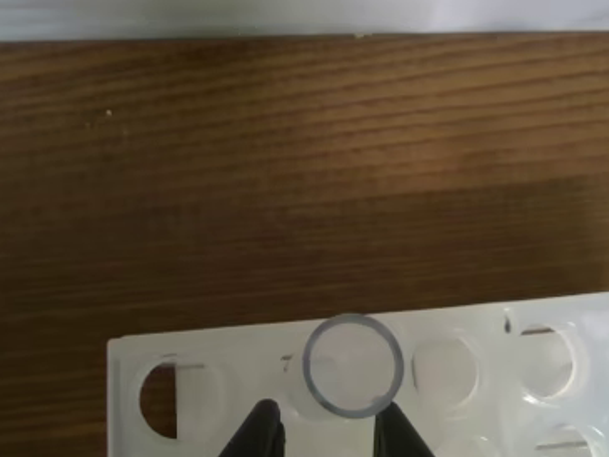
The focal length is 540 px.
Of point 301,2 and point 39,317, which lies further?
point 301,2

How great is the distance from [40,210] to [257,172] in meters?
0.09

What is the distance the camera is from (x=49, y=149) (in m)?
0.23

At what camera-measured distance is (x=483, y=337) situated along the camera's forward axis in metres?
0.13

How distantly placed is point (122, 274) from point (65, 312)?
0.03 metres

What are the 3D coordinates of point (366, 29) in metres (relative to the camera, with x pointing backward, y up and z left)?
(-0.253, 0.093, -0.029)

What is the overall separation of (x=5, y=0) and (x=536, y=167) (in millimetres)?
237

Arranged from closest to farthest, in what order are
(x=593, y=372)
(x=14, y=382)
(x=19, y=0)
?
1. (x=593, y=372)
2. (x=14, y=382)
3. (x=19, y=0)

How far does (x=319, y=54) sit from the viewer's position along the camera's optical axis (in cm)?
25.2

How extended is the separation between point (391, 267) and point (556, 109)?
11.4cm

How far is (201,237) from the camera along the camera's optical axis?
22.5cm

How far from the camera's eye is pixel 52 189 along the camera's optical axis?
8.97 inches

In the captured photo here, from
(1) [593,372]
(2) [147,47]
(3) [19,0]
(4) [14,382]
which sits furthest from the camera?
(2) [147,47]

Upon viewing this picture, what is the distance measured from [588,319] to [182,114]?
181 millimetres

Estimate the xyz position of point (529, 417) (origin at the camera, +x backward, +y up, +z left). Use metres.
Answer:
(-0.124, -0.044, -0.053)

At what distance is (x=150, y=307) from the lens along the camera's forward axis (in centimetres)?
21.5

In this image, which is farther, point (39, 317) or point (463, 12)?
point (463, 12)

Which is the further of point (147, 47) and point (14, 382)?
point (147, 47)

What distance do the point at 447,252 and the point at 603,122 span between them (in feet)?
0.34

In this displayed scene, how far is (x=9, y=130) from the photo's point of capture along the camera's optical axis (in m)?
0.23

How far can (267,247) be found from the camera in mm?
225

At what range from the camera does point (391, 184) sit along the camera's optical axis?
0.772ft

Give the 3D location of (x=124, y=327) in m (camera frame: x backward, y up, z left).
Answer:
(-0.213, -0.039, 0.070)
